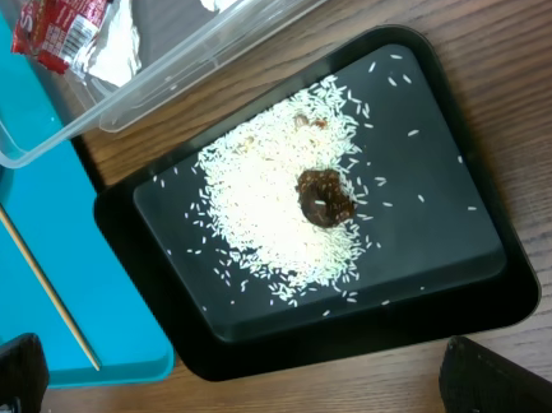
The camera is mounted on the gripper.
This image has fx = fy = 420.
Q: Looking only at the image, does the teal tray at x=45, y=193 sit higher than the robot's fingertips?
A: Yes.
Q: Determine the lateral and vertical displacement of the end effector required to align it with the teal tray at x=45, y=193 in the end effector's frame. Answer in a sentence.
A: To center the teal tray at x=45, y=193 on the tool axis, the gripper moves 0.195 meters to the left and 0.086 meters down.
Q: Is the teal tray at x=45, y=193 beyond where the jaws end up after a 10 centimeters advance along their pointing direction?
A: yes
